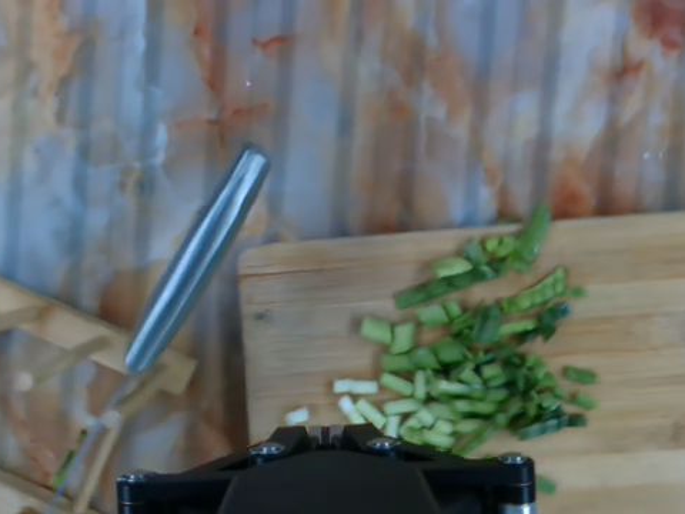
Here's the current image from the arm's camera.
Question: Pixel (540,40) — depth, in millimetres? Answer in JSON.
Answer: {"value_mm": 397}

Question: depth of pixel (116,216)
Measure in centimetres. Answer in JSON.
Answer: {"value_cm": 40.1}

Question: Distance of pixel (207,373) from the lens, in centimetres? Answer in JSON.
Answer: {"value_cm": 40.4}

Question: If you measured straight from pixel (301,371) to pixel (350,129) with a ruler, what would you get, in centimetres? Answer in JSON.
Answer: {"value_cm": 15.1}

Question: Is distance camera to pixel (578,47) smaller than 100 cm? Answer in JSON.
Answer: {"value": true}

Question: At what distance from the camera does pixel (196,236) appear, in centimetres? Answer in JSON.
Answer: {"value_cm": 30.8}

